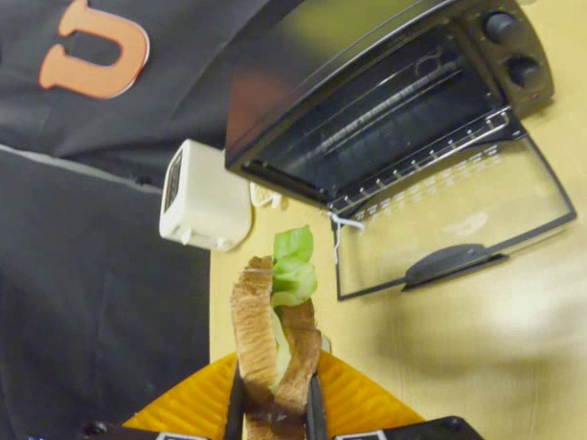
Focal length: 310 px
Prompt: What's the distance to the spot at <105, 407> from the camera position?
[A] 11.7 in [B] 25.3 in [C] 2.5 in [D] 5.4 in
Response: [B]

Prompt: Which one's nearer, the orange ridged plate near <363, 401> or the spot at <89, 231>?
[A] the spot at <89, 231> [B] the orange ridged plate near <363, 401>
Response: [B]

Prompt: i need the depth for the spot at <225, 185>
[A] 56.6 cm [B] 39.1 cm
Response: [A]

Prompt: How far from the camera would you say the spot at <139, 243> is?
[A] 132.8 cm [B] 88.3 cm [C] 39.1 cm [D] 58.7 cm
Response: [B]

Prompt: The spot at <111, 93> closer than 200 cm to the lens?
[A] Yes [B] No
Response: [A]

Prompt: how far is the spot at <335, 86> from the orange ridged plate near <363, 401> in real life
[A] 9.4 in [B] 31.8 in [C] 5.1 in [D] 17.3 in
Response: [A]

